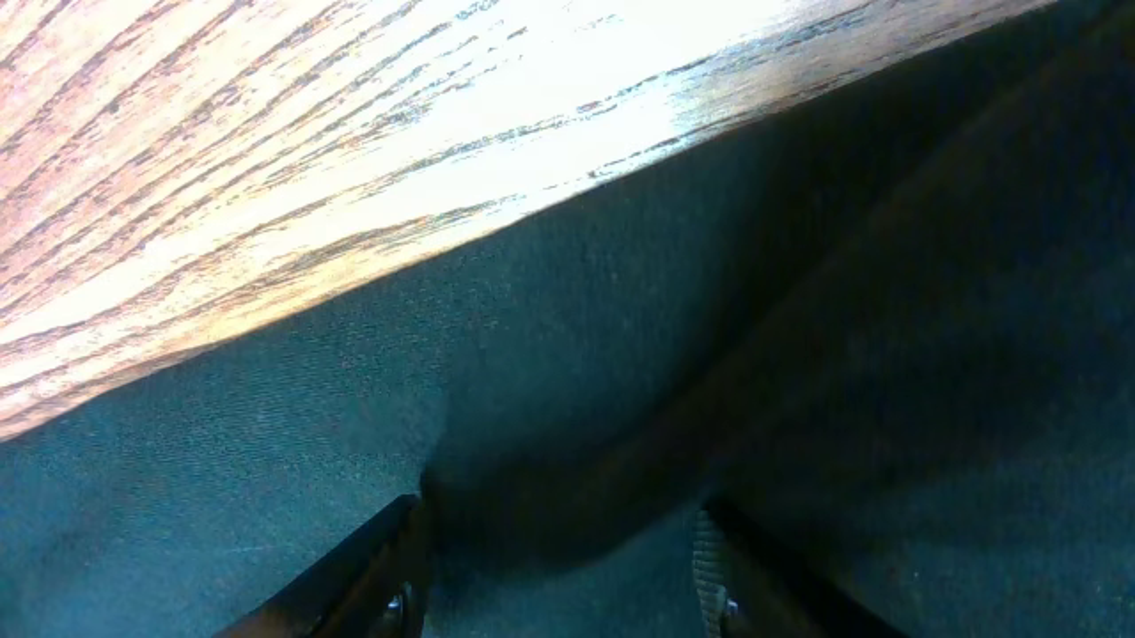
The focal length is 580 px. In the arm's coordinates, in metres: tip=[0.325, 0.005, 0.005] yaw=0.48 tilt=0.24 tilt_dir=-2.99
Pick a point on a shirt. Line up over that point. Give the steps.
Shirt: pixel (800, 355)
Spot straight below the gripper: (572, 495)
Error right in the image ≈ 0.035 m
Error up in the image ≈ 0.030 m
Image right, in the arm's axes = (cos(yaw), sin(yaw)) = (cos(0.48), sin(0.48)) = (0.887, 0.462)
Image up, in the arm's axes = (-sin(yaw), cos(yaw)) = (-0.462, 0.887)
Move = error right · image right + error up · image up = 0.035 · (0.887, 0.462) + 0.030 · (-0.462, 0.887) = (0.017, 0.043) m
Target = tip + move = (0.325, 0.005) + (0.017, 0.043) = (0.342, 0.048) m
Distance to move = √(0.017² + 0.043²) = 0.046 m
Lined up before the move (within 0.02 m)? 0.046 ≥ 0.02, so no
